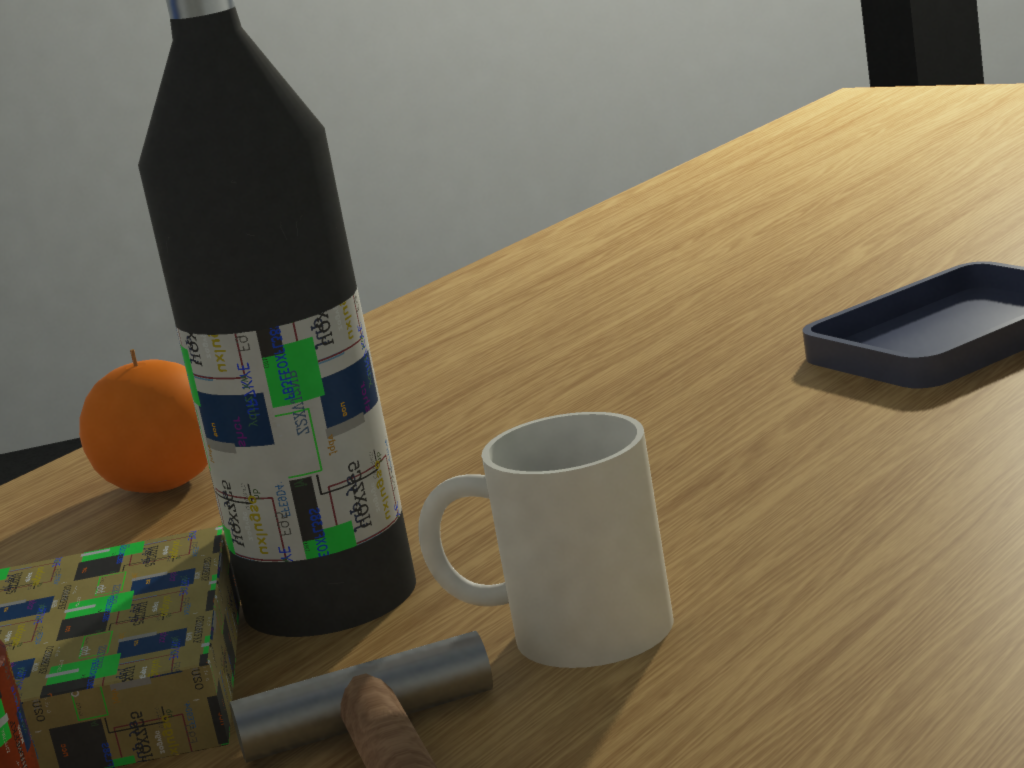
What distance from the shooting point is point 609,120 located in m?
3.885

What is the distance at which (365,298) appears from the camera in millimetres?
3915

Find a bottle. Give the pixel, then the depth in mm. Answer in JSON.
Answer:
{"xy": [272, 334], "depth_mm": 870}

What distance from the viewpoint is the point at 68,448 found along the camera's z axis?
385.1 cm

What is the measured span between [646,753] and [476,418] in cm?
44.2

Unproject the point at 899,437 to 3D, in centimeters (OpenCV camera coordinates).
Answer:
(21.0, 2.9, 103.1)

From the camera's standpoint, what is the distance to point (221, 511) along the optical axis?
924 mm

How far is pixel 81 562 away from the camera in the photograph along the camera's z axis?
94.9cm

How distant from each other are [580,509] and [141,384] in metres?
0.391

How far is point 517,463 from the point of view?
2.863 ft

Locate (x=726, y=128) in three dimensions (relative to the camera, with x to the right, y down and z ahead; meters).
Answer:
(0.442, -0.527, 3.928)

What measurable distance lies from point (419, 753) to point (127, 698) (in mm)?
147

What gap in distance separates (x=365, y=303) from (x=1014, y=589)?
3.132 meters

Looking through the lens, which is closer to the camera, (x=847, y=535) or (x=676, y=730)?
(x=676, y=730)

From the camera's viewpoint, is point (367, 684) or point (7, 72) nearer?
point (367, 684)

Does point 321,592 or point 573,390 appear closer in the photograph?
point 321,592

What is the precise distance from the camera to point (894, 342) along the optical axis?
117.0cm

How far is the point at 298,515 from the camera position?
0.897 m

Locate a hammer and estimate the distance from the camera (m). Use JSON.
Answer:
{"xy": [366, 703], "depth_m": 0.786}
